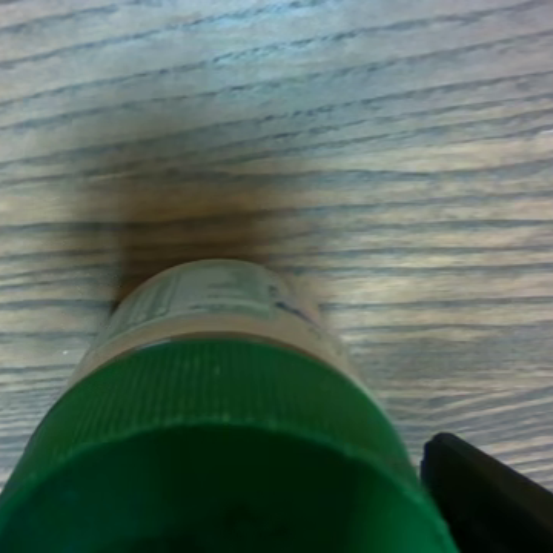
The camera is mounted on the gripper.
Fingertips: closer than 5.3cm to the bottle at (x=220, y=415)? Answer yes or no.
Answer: yes
